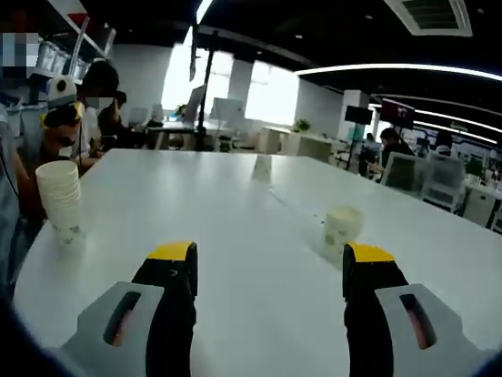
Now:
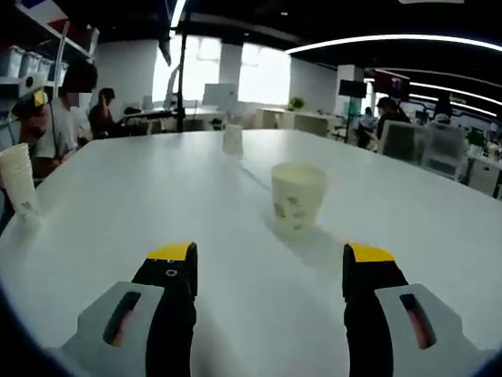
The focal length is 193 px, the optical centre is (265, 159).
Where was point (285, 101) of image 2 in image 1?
[290, 122]
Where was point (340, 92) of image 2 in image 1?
[346, 118]
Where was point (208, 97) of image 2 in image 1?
[216, 112]
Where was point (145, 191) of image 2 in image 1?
[196, 215]
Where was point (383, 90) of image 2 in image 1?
[388, 119]
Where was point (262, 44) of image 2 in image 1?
[273, 63]
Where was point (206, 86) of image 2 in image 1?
[215, 100]
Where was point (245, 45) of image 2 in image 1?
[257, 62]
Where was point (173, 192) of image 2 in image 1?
[223, 218]
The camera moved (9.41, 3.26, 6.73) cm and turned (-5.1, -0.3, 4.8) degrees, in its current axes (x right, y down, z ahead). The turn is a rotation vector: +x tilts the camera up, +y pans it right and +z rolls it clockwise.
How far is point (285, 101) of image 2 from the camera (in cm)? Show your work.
In image 1: (290, 122)
Lens distortion: small
Without the rotation = (290, 122) rotated by (5.1, 0.3, -4.8) degrees = (288, 102)
Shift in x = 288 − 285 = 3 px, too small to triangulate
Estimated depth ≈ 603.5 cm
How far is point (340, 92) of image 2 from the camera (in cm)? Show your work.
In image 1: (346, 118)
Lens distortion: too large to triangulate
Estimated depth ≈ 363.6 cm
